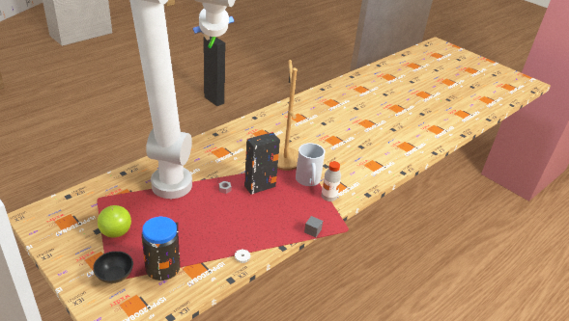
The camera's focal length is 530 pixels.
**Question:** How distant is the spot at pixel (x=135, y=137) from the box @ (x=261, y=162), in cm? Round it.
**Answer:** 159 centimetres

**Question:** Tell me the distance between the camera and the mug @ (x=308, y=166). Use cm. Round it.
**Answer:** 150 centimetres

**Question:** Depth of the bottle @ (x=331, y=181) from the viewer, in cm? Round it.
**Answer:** 146 centimetres

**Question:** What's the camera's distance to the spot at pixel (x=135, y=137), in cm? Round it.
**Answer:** 284 centimetres

